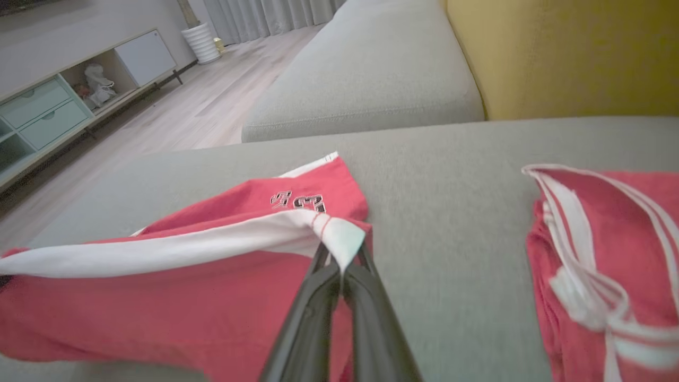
Q1. Compute the depth of the surface at (160, 107) in camera coordinates. In cm, please. Roughly is fine.
A1. 216 centimetres

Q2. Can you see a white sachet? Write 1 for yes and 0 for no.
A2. 0

Q3. Can you tell how far the surface at (173, 52) is from the camera, in cm? Roughly is fine.
A3. 282 centimetres

